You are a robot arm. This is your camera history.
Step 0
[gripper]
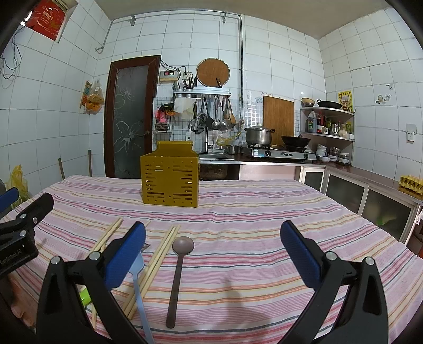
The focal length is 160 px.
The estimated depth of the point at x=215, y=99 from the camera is 1.58m.
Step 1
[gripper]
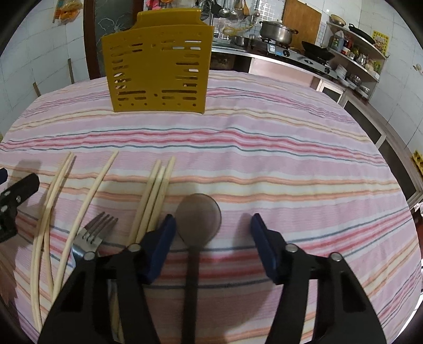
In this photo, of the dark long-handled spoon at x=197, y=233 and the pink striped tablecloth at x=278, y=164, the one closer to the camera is the dark long-handled spoon.
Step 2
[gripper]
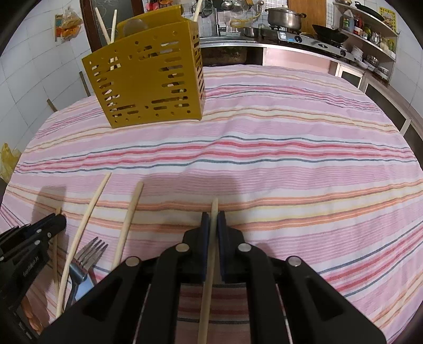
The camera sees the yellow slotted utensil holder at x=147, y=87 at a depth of 0.17m.
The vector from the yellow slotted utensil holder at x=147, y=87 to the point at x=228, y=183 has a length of 0.15m.
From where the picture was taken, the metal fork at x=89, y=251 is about 0.11m away.
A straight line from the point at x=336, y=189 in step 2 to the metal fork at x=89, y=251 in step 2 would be 0.24m long.
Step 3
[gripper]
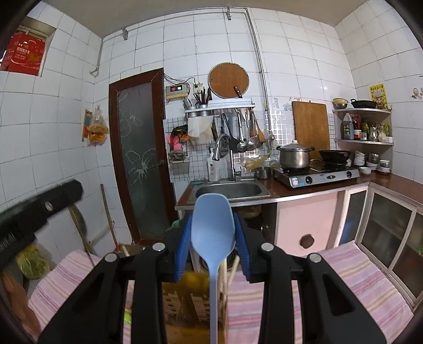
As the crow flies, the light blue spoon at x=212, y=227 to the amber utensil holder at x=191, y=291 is 0.19m.
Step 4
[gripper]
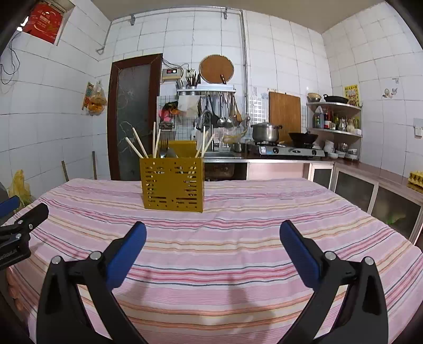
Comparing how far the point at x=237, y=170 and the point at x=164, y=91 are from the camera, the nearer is the point at x=237, y=170.
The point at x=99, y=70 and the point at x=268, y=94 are 2.10m apart.
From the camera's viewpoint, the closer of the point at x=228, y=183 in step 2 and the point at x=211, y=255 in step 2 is the point at x=211, y=255 in step 2.
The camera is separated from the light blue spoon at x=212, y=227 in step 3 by 0.11m.
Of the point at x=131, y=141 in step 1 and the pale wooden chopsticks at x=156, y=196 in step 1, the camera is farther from the point at x=131, y=141 in step 1.
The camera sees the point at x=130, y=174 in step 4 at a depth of 1.74m.
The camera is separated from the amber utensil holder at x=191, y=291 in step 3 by 0.22m.
